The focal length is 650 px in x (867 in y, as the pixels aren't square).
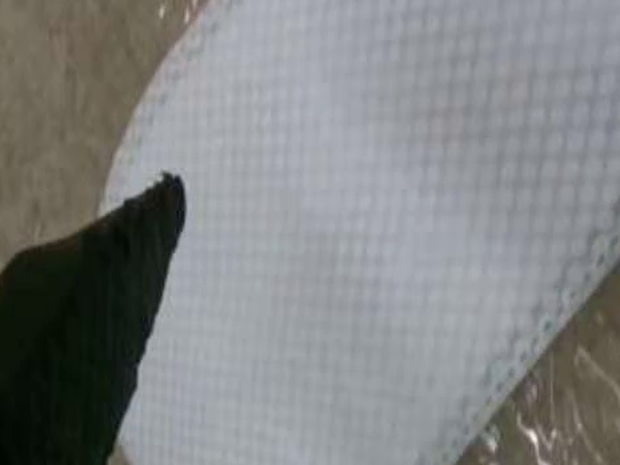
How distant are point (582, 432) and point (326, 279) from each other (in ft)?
0.23

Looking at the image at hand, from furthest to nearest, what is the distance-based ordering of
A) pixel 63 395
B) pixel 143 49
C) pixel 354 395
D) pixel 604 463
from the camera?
pixel 143 49 → pixel 354 395 → pixel 604 463 → pixel 63 395

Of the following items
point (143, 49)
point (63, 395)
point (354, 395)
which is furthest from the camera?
point (143, 49)

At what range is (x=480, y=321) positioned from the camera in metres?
0.15

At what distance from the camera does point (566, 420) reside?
144 millimetres

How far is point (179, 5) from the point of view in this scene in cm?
20.3

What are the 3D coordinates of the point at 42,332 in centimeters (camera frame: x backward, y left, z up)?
(-8.7, 3.3, -0.9)

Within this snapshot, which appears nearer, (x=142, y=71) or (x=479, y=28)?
(x=479, y=28)

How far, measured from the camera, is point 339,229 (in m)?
0.17

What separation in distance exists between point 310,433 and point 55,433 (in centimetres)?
9.8

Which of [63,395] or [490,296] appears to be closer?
[63,395]

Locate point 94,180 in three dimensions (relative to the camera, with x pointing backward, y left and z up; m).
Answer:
(-0.230, 0.071, 0.014)

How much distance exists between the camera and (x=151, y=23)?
0.21 meters

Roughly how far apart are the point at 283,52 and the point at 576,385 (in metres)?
0.10

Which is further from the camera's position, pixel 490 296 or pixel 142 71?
pixel 142 71

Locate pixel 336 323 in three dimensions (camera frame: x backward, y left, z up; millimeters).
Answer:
(-170, -8, -17)

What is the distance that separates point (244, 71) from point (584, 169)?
0.304ft

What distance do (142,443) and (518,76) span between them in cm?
14.6

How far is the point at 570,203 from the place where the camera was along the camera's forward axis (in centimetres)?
13.5

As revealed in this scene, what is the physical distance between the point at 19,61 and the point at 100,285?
0.564ft

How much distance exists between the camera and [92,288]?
0.10 metres

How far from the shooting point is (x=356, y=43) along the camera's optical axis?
0.16 m

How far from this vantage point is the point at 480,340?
0.15 meters
